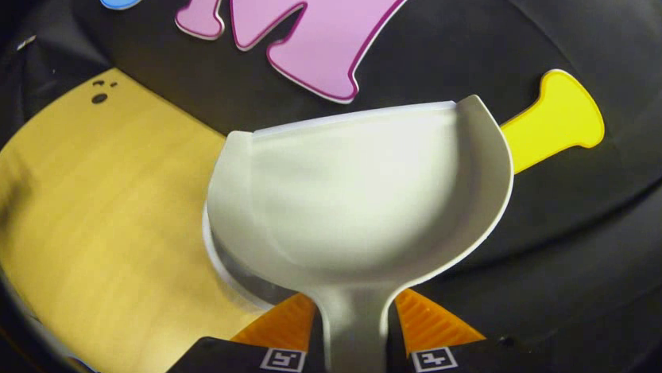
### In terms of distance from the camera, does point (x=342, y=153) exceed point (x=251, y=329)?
Yes.

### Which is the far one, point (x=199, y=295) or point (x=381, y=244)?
point (x=199, y=295)

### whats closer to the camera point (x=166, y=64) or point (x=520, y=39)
point (x=520, y=39)

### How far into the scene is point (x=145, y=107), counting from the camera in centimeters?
47.0

